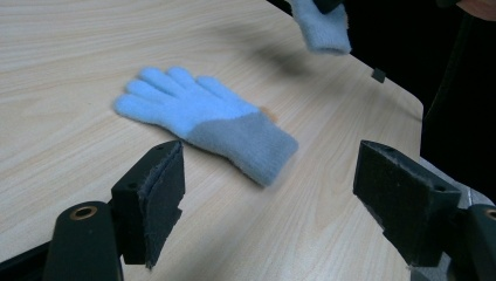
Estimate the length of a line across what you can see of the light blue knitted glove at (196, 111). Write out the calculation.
Real size ≈ 13.1 cm
Edge pixels: (134, 80), (289, 157)
Size in the image = √((289 − 134)² + (157 − 80)²) = 173 px
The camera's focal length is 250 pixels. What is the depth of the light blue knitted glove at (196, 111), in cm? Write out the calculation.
Depth = focal length × real size ÷ size in the image = 250 × 13.1 ÷ 173 = 18.9 cm
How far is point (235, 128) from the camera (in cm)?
18.3
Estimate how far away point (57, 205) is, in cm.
12.4
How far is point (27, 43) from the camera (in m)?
0.187
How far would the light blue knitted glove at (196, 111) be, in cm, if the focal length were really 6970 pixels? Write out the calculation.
Depth = focal length × real size ÷ size in the image = 6970 × 13.1 ÷ 173 = 527.8 cm
